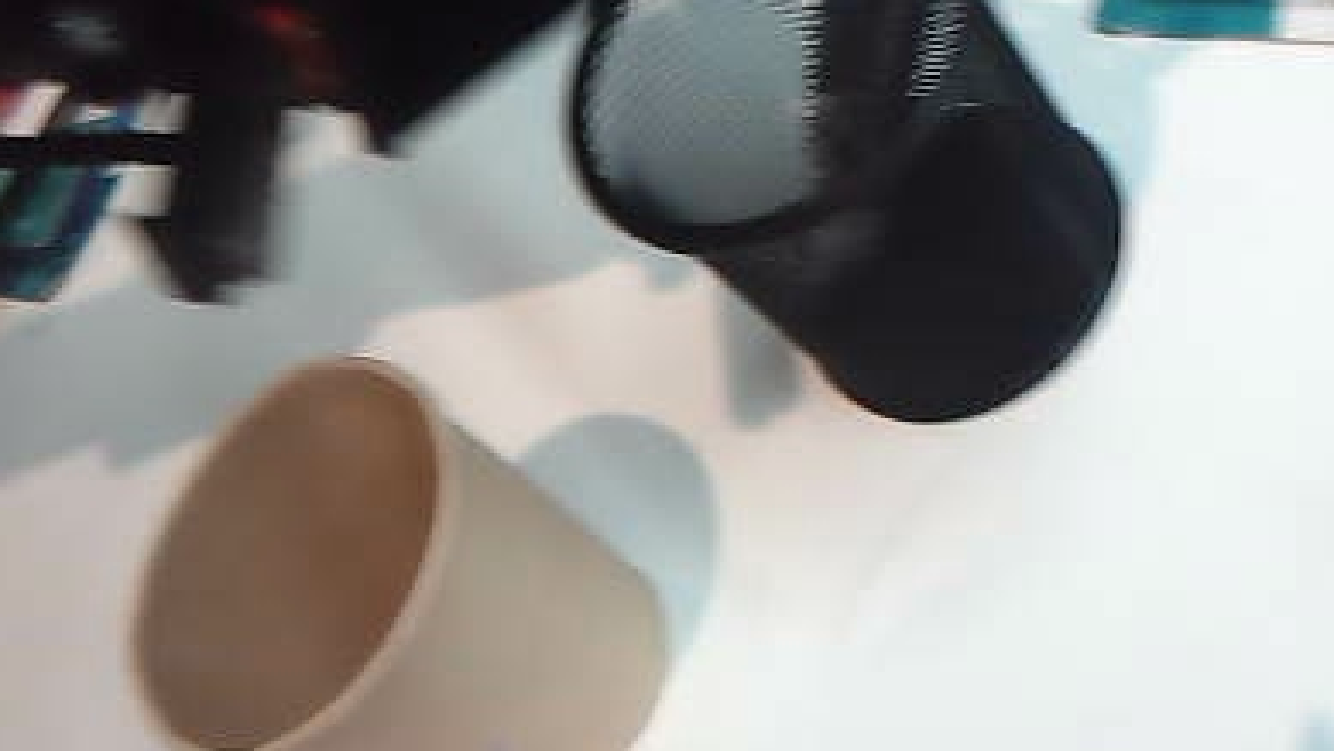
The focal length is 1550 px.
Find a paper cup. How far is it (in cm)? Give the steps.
Pixel: (365, 594)
Edges: (152, 552), (648, 588)
Span in the image = √((648 - 152)² + (588 - 552)²) = 497 px
Real span ≈ 10.1 cm
Depth = focal length · real span / span in the image = 1550 · 10.1 / 497 = 31.5 cm
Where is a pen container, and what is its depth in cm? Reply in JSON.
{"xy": [807, 114], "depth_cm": 35.7}
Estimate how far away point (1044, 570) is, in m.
0.324
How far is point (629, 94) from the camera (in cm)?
31.9
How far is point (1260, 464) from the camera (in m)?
0.315
